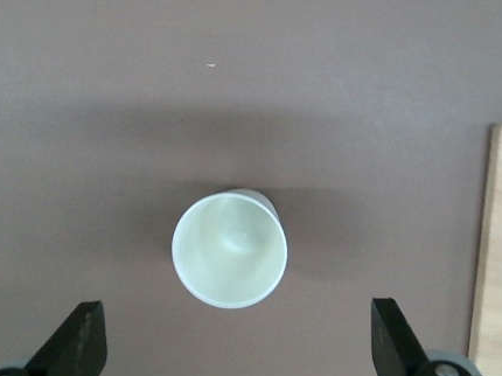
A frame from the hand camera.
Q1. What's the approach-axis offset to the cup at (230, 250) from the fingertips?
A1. Approx. 20.6 centimetres.

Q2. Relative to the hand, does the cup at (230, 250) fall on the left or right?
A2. Left, no doubt.

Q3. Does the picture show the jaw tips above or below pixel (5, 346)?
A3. In the picture, the jaw tips are above pixel (5, 346).

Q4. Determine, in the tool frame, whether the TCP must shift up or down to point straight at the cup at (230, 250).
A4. It's down.

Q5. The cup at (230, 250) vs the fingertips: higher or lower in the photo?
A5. The cup at (230, 250) is higher in the photo.

